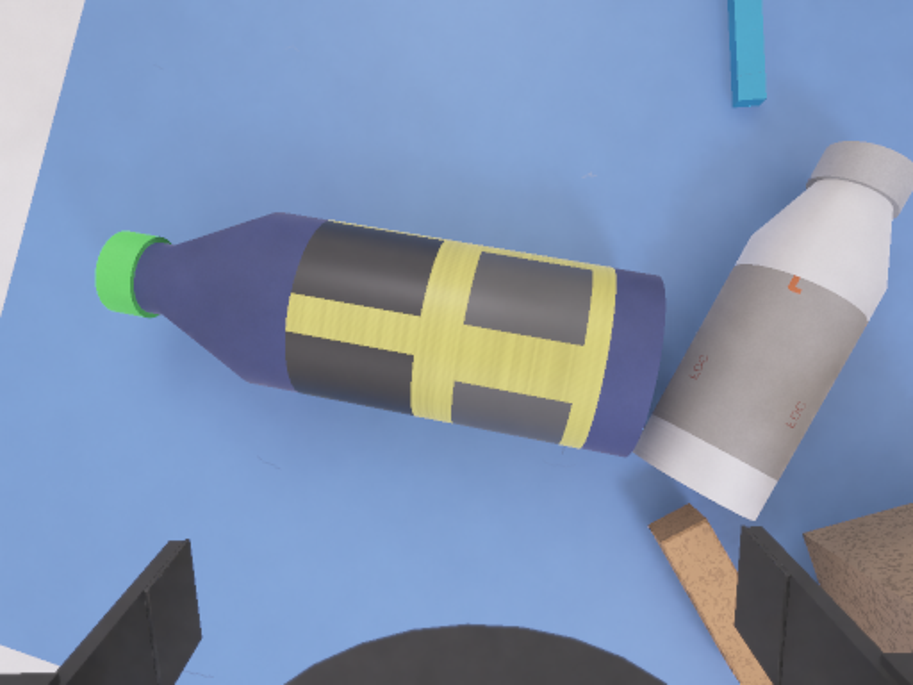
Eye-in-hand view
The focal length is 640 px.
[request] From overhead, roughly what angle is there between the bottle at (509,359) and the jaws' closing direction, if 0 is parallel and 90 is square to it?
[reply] 12 deg.
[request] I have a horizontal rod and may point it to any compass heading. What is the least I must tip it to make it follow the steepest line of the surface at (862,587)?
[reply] 90 deg.
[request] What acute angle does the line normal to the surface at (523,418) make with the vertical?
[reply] 48 deg.
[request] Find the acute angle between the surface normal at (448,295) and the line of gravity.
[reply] 20 deg.
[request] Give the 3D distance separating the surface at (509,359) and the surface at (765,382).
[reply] 3 inches.
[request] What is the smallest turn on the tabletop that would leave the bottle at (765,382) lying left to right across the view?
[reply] 61 deg.
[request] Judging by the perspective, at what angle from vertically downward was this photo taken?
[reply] 6 deg.
